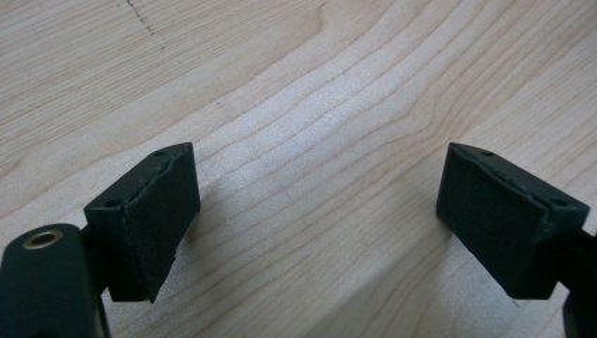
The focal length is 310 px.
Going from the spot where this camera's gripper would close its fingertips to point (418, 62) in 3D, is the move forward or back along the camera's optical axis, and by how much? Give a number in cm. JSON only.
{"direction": "forward", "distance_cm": 2.3}

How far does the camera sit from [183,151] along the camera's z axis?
0.084 m

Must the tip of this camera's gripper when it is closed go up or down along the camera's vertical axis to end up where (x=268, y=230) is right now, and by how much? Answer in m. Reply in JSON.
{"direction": "down", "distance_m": 0.025}

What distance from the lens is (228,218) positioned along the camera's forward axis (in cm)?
10.2

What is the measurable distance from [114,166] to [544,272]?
0.127 metres

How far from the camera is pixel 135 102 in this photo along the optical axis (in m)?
0.119

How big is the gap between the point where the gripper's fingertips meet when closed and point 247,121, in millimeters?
29

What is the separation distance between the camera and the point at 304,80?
0.410 feet

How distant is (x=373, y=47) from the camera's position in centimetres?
13.3

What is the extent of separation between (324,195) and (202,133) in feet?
0.167

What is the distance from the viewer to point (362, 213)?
0.103m

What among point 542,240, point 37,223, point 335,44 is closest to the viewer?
point 542,240

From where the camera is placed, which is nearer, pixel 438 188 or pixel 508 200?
pixel 508 200

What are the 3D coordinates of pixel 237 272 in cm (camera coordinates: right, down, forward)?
(-1.9, 3.2, 9.5)

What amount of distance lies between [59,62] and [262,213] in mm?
107

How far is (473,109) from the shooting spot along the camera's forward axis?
121mm

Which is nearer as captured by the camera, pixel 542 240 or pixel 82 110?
pixel 542 240

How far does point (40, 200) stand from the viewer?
0.102 metres

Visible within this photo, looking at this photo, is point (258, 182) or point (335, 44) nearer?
point (258, 182)

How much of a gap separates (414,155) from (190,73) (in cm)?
9.4

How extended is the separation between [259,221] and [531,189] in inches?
2.91

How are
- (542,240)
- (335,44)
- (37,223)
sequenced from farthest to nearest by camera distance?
1. (335,44)
2. (37,223)
3. (542,240)

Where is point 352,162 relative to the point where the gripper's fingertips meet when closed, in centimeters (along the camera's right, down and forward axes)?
(1.5, 0.2, 0.3)

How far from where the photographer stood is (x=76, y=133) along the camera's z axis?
0.369 ft

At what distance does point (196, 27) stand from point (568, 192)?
0.527 ft

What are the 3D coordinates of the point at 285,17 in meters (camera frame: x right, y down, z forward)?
(-0.006, -0.069, 0.139)

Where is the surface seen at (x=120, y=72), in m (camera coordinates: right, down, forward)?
(-0.073, -0.040, 0.124)
